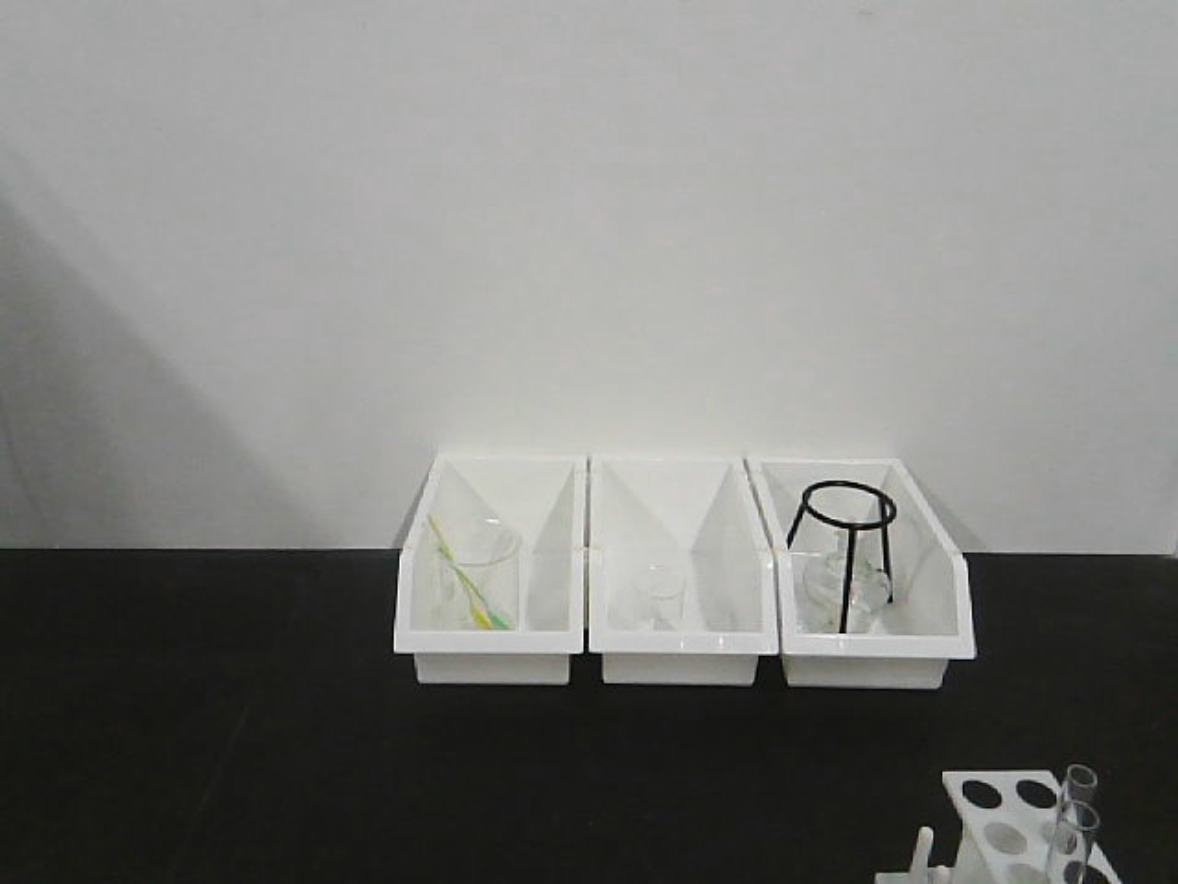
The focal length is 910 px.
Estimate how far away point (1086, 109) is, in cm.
78.2
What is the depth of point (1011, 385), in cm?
89.3
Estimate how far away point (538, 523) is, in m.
0.940
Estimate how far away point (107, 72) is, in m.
0.774
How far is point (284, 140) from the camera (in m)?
0.802
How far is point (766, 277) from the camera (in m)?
0.842
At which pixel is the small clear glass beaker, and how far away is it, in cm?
(656, 599), 86.7 cm
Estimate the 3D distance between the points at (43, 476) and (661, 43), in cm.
74.3
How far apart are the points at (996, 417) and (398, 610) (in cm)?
60.9
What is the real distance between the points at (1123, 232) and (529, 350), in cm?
55.6
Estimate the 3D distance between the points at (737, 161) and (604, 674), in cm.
46.3
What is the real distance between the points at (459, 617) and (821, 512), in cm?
37.7
